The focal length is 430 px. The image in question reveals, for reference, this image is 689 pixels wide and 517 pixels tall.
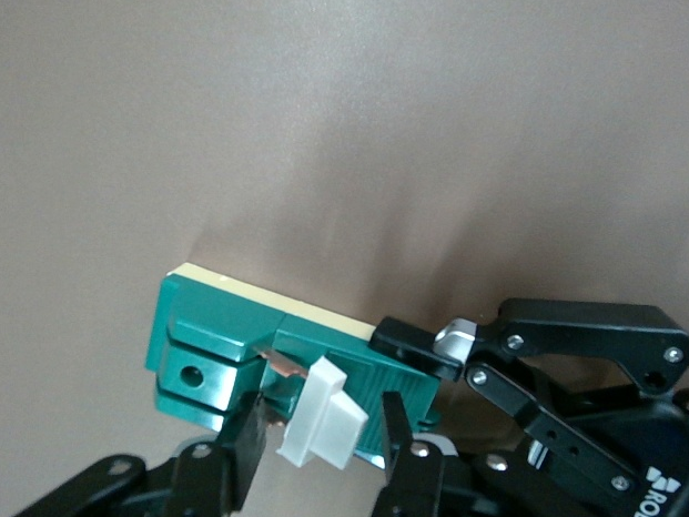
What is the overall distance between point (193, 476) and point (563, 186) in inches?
6.29

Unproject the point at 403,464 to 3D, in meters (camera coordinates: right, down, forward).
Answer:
(0.015, 0.053, 0.109)

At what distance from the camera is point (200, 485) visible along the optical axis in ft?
0.324

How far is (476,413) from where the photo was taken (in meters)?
0.194

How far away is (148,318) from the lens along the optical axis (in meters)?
0.199

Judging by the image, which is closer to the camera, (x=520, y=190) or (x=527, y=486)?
(x=527, y=486)

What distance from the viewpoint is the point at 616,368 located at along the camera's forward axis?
18.2 cm

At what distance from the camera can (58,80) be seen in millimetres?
177

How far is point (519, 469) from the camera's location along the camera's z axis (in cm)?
10.3

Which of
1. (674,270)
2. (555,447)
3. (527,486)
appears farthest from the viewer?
(674,270)

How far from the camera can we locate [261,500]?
0.219m

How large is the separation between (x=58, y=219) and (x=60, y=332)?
56mm

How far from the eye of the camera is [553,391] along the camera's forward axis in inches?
6.58

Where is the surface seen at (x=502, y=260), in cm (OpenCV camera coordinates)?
(6.5, 0.1, 17.6)

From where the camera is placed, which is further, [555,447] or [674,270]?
[674,270]

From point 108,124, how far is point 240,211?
0.065 metres

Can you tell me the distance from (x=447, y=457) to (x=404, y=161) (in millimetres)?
108

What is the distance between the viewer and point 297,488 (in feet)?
0.703

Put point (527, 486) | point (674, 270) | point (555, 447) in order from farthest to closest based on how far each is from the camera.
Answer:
point (674, 270) > point (555, 447) > point (527, 486)

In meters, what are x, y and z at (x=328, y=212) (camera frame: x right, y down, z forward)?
(-0.006, -0.019, 0.179)

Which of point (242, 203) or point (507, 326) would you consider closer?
point (507, 326)

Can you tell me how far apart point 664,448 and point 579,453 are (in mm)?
27

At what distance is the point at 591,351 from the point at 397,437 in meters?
0.074
